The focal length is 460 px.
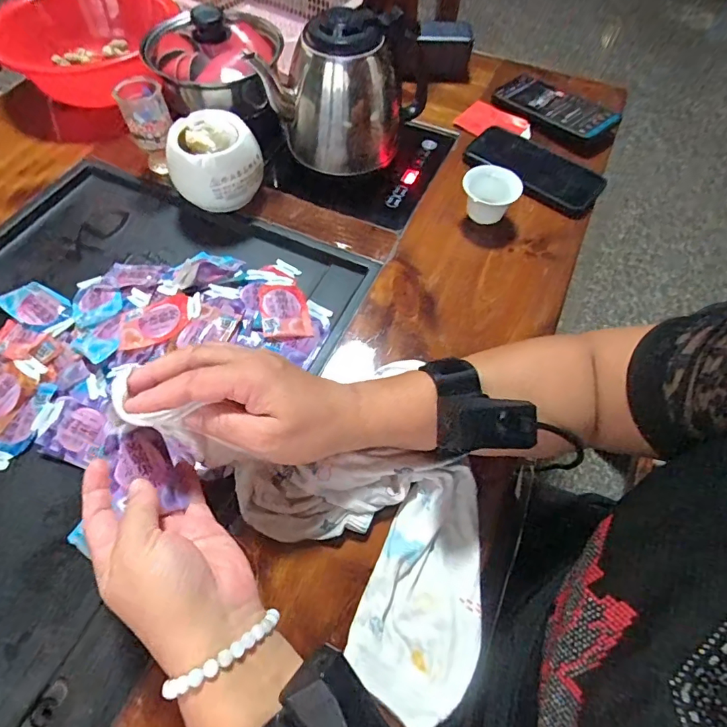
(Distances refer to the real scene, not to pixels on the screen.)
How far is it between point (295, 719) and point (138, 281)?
40.6 cm

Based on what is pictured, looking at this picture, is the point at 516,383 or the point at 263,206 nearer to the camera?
the point at 516,383

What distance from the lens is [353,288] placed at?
486 millimetres

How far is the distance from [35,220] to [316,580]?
19.30 inches

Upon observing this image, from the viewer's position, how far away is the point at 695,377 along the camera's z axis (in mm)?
282

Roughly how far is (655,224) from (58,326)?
2.165m

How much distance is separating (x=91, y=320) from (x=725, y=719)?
0.512 metres

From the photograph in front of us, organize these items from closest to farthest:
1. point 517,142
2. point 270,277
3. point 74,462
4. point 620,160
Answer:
point 74,462, point 270,277, point 517,142, point 620,160

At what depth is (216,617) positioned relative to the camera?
0.801 ft

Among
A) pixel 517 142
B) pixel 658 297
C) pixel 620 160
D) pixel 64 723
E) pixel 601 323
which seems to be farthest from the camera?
pixel 620 160

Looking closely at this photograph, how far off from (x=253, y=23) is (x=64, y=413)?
0.516m

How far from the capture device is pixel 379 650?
1.006 feet

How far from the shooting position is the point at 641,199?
1.988 meters

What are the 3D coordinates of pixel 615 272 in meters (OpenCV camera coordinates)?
(0.875, -0.316, 1.599)

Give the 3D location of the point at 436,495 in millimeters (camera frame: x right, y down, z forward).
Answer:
(56, 102, 357)

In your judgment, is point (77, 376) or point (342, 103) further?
point (342, 103)

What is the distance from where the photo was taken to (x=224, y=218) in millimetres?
516

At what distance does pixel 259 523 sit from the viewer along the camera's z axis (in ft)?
1.133

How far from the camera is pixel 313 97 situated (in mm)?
512

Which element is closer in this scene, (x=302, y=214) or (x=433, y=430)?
(x=433, y=430)

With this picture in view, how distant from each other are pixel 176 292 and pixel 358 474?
0.851 ft

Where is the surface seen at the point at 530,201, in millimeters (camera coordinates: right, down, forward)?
(200, -194, 552)

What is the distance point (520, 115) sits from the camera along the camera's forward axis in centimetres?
63.3
